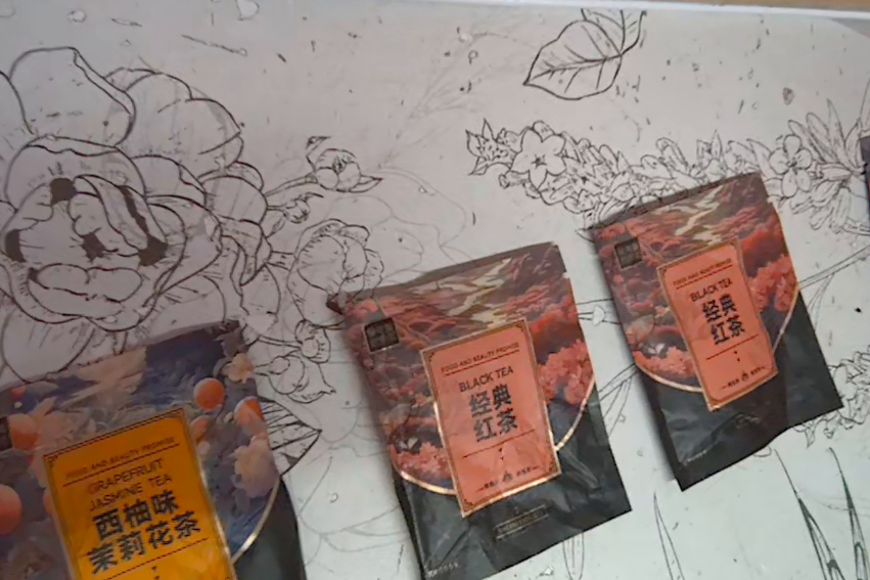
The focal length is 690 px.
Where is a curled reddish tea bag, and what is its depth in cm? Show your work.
Location: (700, 274)
Opposite edges: (673, 195), (760, 449)
Span in the image = √((760 - 673)² + (449 - 195)²) = 268 px
Physical span ≈ 9.0 cm
Depth = focal length · physical span / span in the image = 690 · 9.0 / 268 = 23.2 cm
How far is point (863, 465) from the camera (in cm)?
26.3
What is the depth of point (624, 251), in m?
0.238
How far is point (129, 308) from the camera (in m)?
0.196
